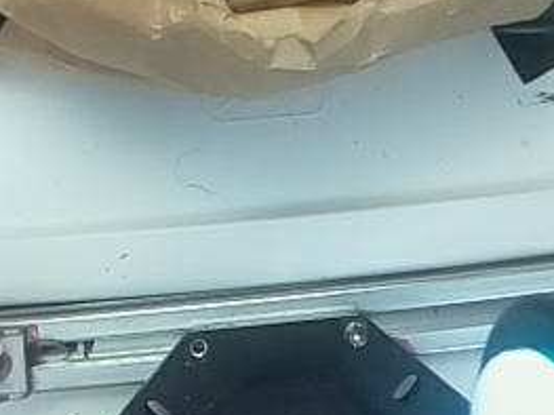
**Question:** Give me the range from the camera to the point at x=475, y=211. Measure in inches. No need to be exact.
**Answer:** 11

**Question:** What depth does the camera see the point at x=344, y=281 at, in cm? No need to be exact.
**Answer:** 29

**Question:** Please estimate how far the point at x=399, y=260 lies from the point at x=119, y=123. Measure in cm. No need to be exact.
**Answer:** 12

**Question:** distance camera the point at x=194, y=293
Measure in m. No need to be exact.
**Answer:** 0.28

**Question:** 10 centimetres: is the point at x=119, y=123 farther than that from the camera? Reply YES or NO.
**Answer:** YES.

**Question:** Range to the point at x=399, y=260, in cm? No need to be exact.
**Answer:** 29

